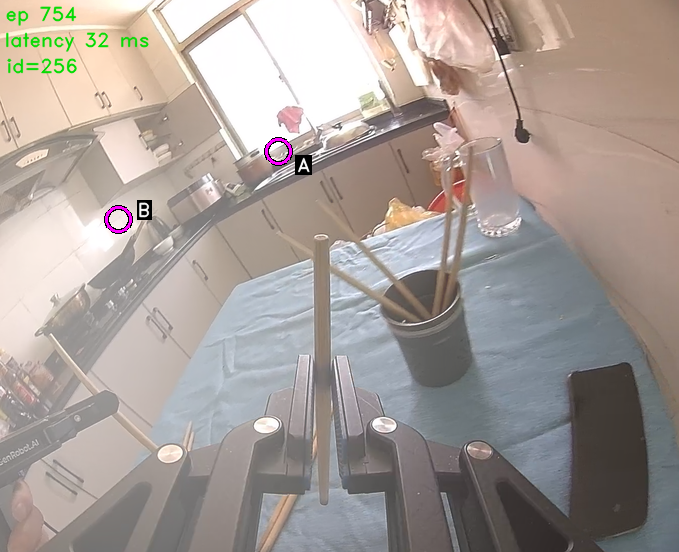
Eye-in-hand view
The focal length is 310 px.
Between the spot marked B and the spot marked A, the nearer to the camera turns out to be the spot marked B.
